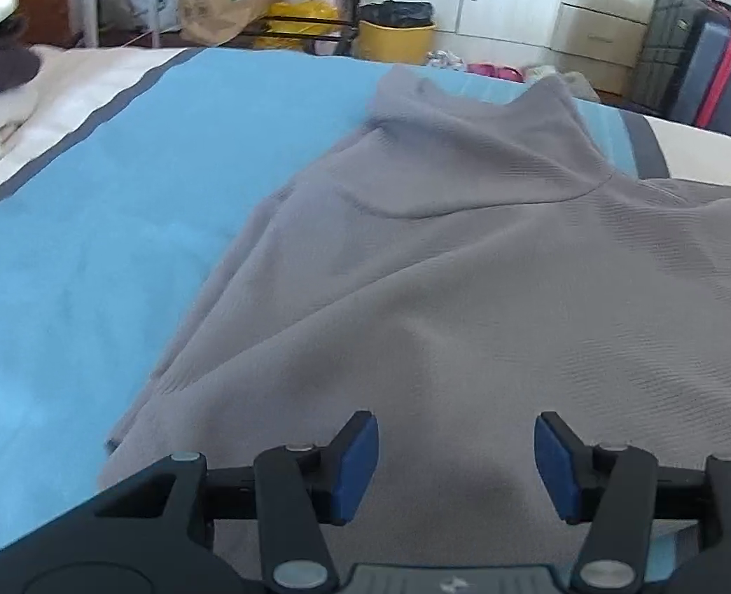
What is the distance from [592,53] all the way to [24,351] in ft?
6.147

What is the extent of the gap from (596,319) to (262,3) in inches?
59.86

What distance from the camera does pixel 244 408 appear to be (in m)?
0.187

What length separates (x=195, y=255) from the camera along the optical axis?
0.933 feet

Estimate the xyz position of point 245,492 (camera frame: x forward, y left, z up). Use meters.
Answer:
(0.095, 0.024, -0.037)

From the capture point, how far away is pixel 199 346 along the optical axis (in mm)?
210

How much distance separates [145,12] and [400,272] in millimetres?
1559

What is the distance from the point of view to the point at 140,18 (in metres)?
1.354

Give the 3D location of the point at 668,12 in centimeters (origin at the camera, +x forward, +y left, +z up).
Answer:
(97.9, -70.3, 70.8)

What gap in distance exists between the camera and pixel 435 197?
299mm

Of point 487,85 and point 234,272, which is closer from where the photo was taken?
point 234,272

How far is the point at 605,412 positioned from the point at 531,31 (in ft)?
5.614

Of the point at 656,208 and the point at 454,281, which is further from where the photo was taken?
the point at 656,208

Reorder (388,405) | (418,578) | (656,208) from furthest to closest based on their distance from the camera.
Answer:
1. (656,208)
2. (388,405)
3. (418,578)

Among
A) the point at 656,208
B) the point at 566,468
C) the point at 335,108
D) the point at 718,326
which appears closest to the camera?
the point at 566,468

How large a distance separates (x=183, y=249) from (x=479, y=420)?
19.2cm

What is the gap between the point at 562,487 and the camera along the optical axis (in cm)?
10.1

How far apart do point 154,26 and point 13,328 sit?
4.786 feet

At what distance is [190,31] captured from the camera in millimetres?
1321

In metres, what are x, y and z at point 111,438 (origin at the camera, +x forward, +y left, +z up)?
(0.194, 0.108, -0.057)

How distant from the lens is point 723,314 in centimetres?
24.2

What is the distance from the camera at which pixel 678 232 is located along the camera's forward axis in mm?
282

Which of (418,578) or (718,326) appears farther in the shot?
(718,326)
